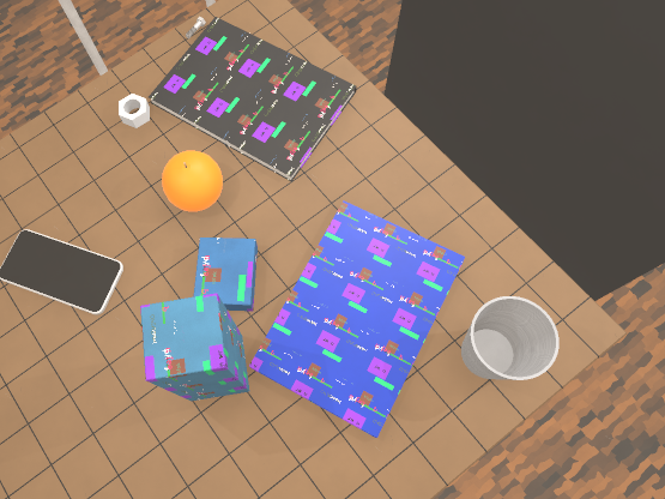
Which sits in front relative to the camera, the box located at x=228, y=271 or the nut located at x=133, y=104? box
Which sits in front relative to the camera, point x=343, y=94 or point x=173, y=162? point x=173, y=162
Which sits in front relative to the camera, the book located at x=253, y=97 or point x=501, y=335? point x=501, y=335
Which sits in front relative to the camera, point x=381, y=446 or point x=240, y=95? point x=381, y=446
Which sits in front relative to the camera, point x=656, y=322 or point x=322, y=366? point x=322, y=366
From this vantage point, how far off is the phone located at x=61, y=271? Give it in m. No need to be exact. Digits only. 0.66
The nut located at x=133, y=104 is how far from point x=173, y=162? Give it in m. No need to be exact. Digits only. 0.17
